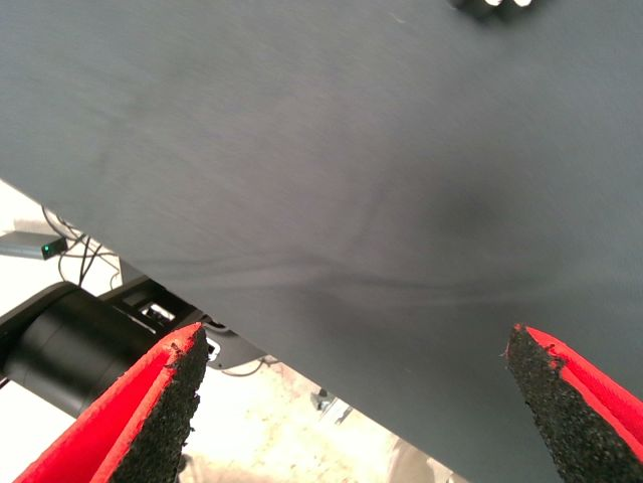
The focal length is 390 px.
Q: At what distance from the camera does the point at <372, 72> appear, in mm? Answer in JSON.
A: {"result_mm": 144}
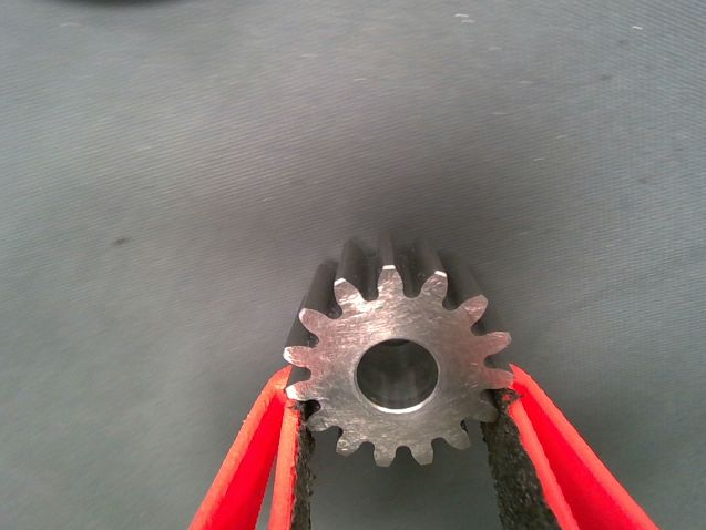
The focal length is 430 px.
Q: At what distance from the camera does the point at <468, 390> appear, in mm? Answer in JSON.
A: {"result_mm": 76}
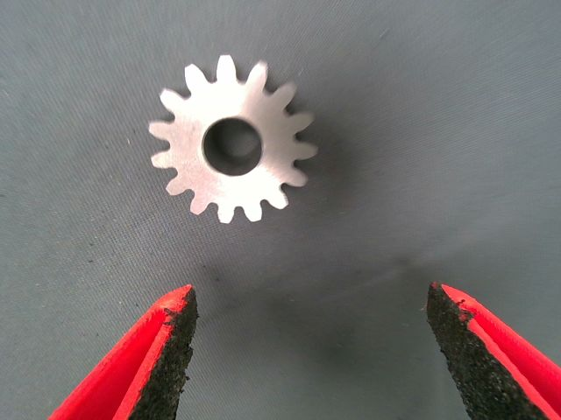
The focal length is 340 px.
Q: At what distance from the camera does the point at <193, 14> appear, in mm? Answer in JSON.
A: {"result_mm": 91}
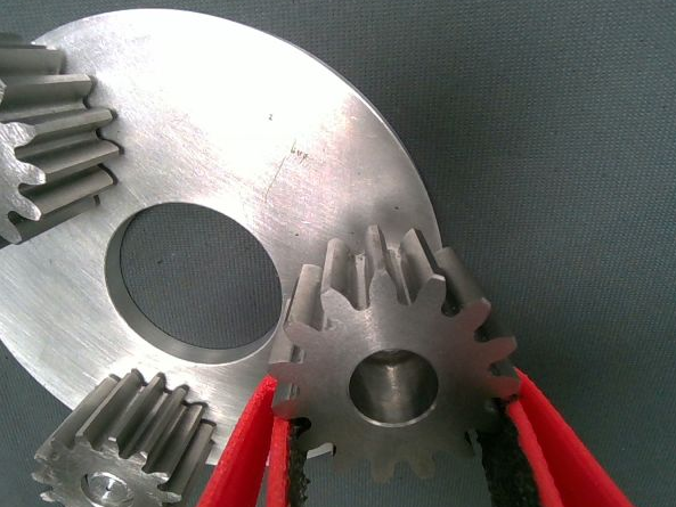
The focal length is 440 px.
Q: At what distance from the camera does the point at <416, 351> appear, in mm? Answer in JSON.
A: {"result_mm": 69}
